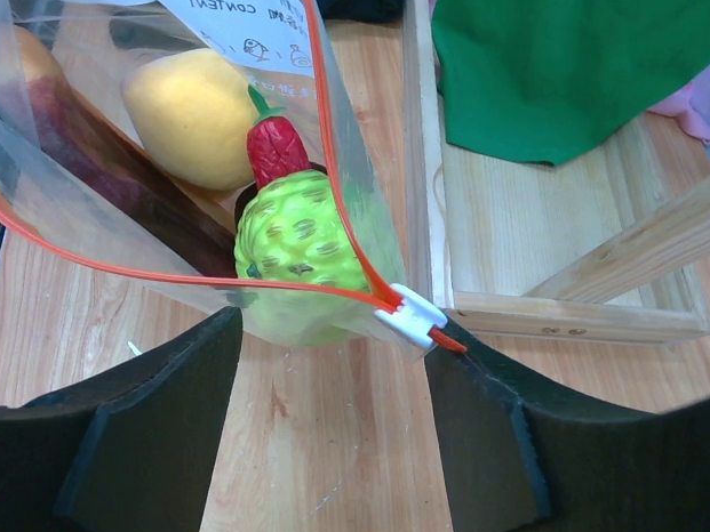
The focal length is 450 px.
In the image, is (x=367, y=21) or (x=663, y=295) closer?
(x=663, y=295)

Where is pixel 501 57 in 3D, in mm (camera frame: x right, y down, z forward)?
(145, -207, 437)

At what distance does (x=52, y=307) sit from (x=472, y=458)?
33.1 centimetres

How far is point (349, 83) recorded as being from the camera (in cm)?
45.9

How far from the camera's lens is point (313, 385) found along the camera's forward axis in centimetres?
33.0

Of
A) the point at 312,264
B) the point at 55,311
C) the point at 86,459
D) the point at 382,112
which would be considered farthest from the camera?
the point at 382,112

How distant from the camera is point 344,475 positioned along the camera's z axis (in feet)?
1.02

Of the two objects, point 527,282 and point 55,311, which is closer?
point 55,311

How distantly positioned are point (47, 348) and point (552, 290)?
367 mm

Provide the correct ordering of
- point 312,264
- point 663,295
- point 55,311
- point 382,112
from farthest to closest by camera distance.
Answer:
1. point 382,112
2. point 663,295
3. point 55,311
4. point 312,264

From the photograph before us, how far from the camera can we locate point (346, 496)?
30.5cm

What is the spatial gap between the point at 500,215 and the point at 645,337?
15.9 centimetres

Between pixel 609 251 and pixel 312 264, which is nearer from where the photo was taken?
pixel 312 264

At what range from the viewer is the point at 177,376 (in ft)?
0.31

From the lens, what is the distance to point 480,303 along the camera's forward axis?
0.33 m

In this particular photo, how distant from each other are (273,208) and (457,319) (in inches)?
8.19

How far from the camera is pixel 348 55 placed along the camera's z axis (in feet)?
1.56

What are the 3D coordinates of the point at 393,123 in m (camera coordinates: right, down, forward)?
(0.039, -0.144, 0.449)

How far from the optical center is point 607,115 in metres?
0.45

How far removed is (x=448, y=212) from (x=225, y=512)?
0.973 ft

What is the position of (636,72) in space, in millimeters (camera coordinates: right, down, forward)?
(259, -179, 406)

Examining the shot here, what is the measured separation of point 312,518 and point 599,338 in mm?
270

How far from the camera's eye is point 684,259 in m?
0.27
